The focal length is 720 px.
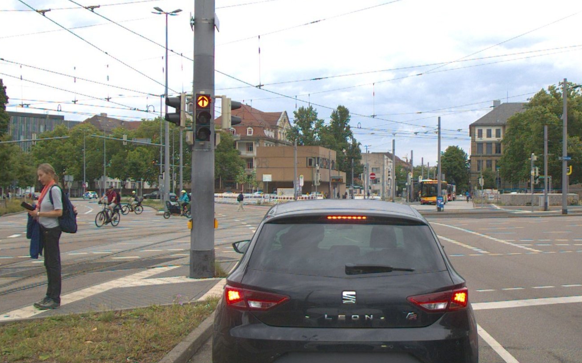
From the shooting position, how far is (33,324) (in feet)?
27.1

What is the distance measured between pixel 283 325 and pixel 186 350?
2477 mm

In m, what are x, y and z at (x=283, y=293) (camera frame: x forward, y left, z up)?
(4.22, 0.04, -0.63)

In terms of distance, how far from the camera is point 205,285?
12151 mm

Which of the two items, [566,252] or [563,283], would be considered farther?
[566,252]

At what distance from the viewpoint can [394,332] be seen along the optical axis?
4.08 meters

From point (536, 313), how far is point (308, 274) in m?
6.04

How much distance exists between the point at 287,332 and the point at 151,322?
426cm

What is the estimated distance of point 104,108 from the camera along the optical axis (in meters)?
34.5

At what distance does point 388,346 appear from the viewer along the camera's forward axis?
4116mm

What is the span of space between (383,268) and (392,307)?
24cm

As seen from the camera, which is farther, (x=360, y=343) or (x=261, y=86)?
(x=261, y=86)

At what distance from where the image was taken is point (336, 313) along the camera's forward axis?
415cm

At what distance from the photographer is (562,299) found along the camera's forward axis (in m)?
10.6

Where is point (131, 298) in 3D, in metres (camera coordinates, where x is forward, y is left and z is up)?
(10.71, 2.34, -1.64)

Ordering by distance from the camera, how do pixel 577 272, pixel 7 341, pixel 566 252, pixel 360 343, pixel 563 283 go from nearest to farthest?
1. pixel 360 343
2. pixel 7 341
3. pixel 563 283
4. pixel 577 272
5. pixel 566 252

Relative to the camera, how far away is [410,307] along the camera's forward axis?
427 cm

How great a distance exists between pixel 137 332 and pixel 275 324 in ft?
11.7

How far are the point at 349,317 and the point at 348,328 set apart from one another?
78 mm

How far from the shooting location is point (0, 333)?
7.65 m

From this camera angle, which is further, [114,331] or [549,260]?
[549,260]

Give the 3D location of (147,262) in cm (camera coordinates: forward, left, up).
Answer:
(1677, 327, -178)

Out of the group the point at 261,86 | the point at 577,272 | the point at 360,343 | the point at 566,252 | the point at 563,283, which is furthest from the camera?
the point at 261,86
